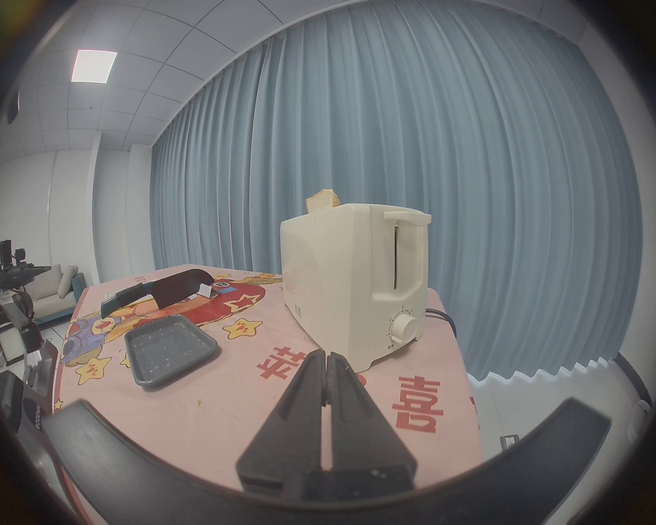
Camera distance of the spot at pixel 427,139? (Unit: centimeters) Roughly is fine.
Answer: 72
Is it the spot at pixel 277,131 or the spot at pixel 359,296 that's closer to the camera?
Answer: spot at pixel 359,296
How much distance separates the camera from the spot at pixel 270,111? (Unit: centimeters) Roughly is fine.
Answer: 106
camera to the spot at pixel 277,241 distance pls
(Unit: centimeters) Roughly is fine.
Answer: 116
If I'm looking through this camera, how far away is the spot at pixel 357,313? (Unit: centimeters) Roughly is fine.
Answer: 15
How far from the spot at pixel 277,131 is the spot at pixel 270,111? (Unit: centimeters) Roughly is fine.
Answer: 26
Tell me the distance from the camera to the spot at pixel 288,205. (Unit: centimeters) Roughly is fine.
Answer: 113
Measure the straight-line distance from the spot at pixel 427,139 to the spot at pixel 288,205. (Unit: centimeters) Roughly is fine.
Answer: 90
